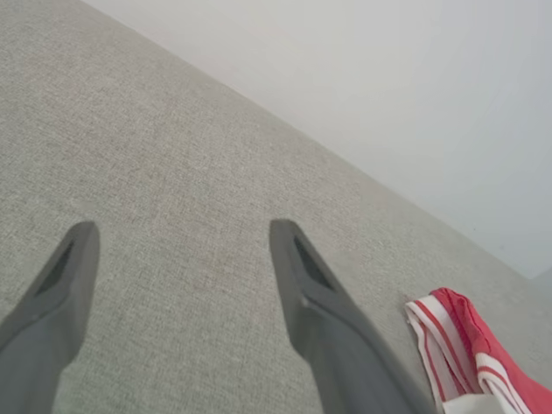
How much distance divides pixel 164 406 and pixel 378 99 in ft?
1.980

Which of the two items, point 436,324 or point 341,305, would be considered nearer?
point 341,305

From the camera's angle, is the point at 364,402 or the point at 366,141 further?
the point at 366,141

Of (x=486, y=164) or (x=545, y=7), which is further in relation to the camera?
(x=486, y=164)

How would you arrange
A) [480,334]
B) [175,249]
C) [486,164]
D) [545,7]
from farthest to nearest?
[486,164] > [545,7] > [480,334] > [175,249]

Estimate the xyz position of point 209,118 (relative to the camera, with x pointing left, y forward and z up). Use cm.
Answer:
(5.6, 36.0, 7.6)

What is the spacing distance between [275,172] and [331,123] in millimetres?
383

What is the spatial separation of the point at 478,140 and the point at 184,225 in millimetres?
612

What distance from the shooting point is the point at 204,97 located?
39.1 cm

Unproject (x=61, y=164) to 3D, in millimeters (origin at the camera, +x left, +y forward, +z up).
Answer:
(121, 225, 25)

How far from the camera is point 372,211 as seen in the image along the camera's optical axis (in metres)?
0.415

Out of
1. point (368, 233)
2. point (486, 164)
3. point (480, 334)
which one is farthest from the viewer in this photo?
point (486, 164)

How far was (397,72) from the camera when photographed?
664 millimetres

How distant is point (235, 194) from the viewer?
0.299 meters

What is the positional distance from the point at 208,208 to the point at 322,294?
0.639 ft

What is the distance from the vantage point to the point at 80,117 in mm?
262

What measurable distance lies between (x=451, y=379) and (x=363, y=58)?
48.6 cm

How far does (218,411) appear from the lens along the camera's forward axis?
0.621ft

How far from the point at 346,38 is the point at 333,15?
1.55 inches

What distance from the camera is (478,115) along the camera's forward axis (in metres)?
0.702

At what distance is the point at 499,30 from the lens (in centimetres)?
63.2

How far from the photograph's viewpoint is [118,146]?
10.36 inches

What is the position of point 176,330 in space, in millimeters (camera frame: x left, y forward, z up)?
(47, 201, -59)
